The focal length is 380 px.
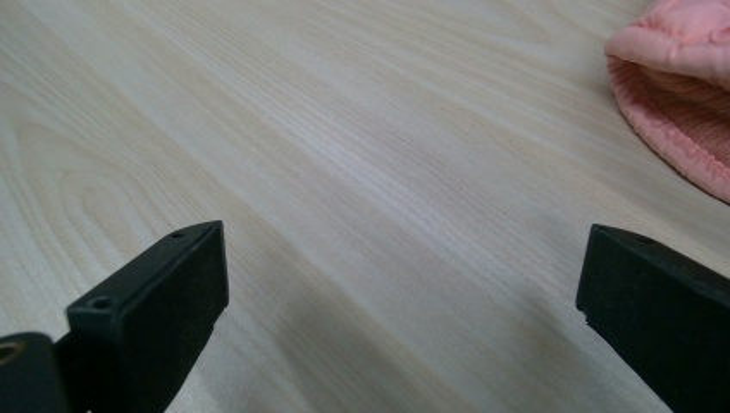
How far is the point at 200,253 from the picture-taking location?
0.076 metres

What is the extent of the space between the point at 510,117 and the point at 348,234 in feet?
0.243

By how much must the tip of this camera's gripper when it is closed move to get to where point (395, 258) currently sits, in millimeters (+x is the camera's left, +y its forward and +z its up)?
(-1, 5, -10)

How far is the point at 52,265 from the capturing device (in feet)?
0.414

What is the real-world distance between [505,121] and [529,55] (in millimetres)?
36

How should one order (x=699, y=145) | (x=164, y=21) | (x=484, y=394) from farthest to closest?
(x=164, y=21) → (x=699, y=145) → (x=484, y=394)

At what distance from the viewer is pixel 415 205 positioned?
12.5cm

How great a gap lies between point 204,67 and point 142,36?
42 millimetres

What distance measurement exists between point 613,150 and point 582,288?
0.068 metres

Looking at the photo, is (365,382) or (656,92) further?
(656,92)

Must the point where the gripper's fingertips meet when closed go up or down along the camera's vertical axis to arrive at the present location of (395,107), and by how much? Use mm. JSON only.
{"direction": "up", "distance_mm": 45}

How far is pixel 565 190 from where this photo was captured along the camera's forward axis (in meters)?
0.123

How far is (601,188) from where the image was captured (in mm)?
122

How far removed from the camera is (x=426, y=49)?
0.156 meters

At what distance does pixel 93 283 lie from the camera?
0.122 metres

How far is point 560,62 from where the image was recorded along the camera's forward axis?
0.484 ft

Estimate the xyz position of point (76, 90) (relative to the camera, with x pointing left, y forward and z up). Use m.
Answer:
(0.126, 0.163, 0.051)

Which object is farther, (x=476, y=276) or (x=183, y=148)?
(x=183, y=148)

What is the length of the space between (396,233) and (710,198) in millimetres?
100

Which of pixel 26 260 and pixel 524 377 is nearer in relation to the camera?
pixel 524 377

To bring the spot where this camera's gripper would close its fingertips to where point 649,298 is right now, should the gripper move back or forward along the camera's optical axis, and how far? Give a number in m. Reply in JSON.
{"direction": "back", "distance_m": 0.044}

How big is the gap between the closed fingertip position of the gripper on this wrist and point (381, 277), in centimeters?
1.6

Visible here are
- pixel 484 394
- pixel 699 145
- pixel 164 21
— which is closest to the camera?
pixel 484 394

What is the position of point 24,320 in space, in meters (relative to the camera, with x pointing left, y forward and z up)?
(0.108, 0.118, -0.037)

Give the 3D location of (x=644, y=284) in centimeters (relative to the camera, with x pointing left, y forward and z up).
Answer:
(-5.2, 6.9, -1.5)

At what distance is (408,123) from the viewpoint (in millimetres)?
140

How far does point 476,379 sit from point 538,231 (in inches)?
1.93
